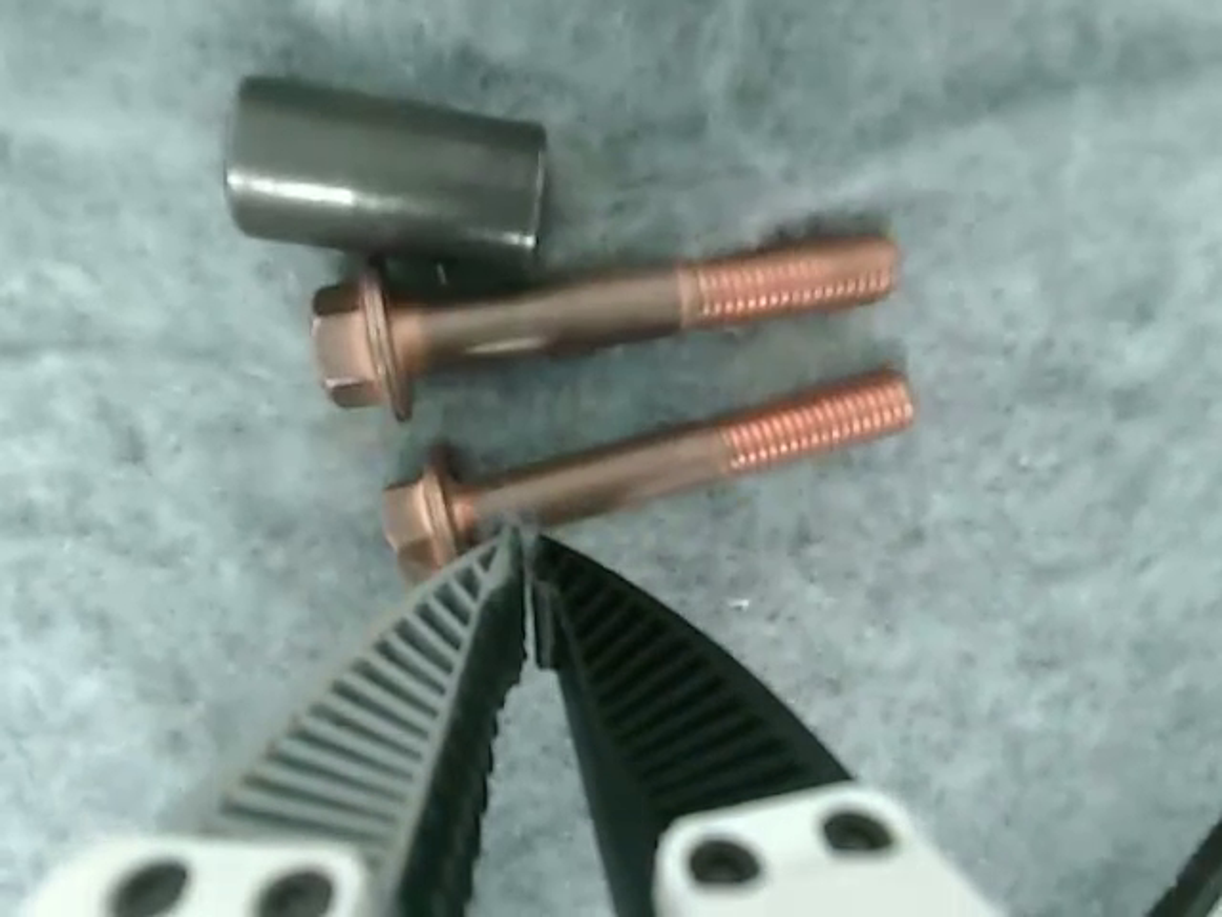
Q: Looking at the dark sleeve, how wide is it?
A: 0.8 inches
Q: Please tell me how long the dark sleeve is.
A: 1.6 inches
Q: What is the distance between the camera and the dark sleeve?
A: 4.5 inches
